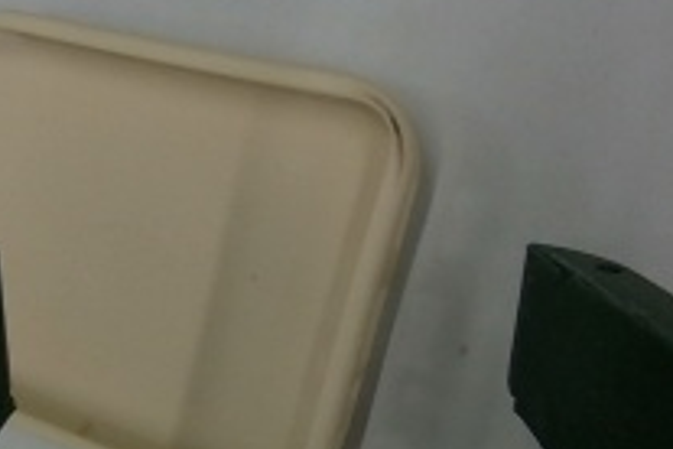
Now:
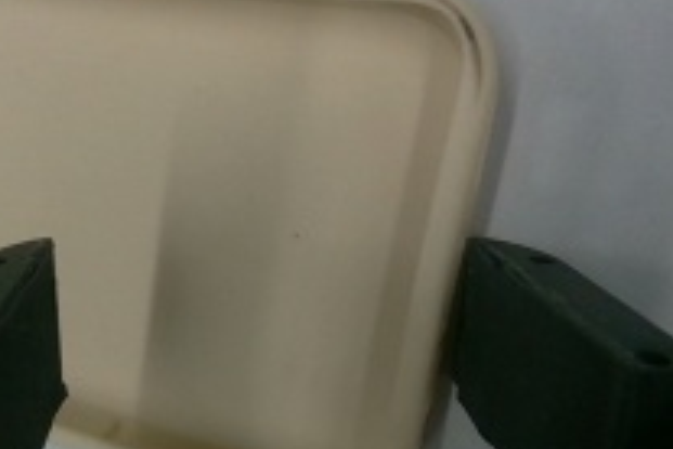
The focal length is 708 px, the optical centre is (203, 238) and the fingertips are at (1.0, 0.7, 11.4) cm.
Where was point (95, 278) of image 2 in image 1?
[80, 296]
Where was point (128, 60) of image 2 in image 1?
[128, 120]
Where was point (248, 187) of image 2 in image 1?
[213, 233]
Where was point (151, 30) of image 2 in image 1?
[149, 98]
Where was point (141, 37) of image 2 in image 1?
[141, 103]
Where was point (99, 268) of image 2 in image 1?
[84, 287]
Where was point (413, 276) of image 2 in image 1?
[339, 318]
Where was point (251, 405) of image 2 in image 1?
[201, 416]
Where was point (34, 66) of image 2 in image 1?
[51, 117]
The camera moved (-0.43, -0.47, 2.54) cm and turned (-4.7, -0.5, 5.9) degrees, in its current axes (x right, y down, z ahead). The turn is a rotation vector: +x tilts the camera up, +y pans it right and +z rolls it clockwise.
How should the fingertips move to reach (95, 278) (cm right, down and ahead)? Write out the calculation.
Match in image 1: (80, 296)
Lens distortion: small
With the camera's turn undone = (80, 296) rotated by (4.7, 0.5, -5.9) degrees = (90, 250)
Disparity in y = 250 − 278 = -28 px
Pixels from centre = 250 − 238 = 12 px
Depth = (focal length × move down − pixels from centre × move ahead) ÷ disparity = (708 × (-0.47) − 12 × 2.54) ÷ (-28) = (-332.76 − 30.48) ÷ (-28) = -363.24 ÷ (-28) = 13.0 cm
Right of the camera = (x − centre x) × depth ÷ focal length = (95 − 203) × 13.0 ÷ 708 = -2.0 cm
Down from the camera = (y − centre y) × depth ÷ focal length = (278 − 238) × 13.0 ÷ 708 = 0.7 cm
From the fingertips = (right, down, depth) − fingertips = (-2.0, 0.7, 13.0) − (1.0, 0.7, 11.4) = (-3.0, 0.0, 1.6) cm
Between the fingers? no
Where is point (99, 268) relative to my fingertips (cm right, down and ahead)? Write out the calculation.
Match in image 1: (84, 287)
Lens distortion: small
With the camera's turn undone = (84, 287) rotated by (4.7, 0.5, -5.9) degrees = (93, 241)
Disparity in y = 241 − 268 = -27 px
Pixels from centre = 241 − 238 = 3 px
Depth = (focal length × move down − pixels from centre × move ahead) ÷ disparity = (708 × (-0.47) − 3 × 2.54) ÷ (-27) = (-332.76 − 7.62) ÷ (-27) = -340.38 ÷ (-27) = 12.6 cm
Right of the camera = (x − centre x) × depth ÷ focal length = (99 − 203) × 12.6 ÷ 708 = -1.9 cm
Down from the camera = (y − centre y) × depth ÷ focal length = (268 − 238) × 12.6 ÷ 708 = 0.5 cm
From the fingertips = (right, down, depth) − fingertips = (-1.9, 0.5, 12.6) − (1.0, 0.7, 11.4) = (-2.9, -0.2, 1.2) cm
Between the fingers? maybe
